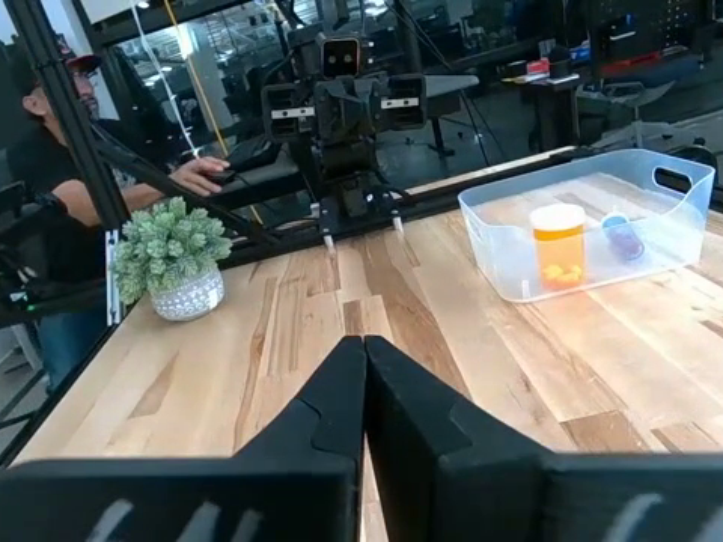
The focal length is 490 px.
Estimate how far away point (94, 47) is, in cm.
339.3
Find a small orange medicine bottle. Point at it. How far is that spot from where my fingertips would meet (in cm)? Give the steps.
Where the fingertips would meet: pixel (372, 353), depth ≈ 10.9 cm
Small orange medicine bottle: pixel (558, 220), depth ≈ 42.3 cm
Forward = object depth - fingertip depth = 42.3 - 10.9 = 31.4 cm
Right of the fingertips ≈ 19.3 cm
Down from the fingertips ≈ -6.2 cm
Distance = √(forward² + right² + down²) = √(31.4² + 19.3² + (-6.2)²) = 37.4 cm
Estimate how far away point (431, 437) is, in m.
0.062
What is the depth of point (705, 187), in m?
0.404
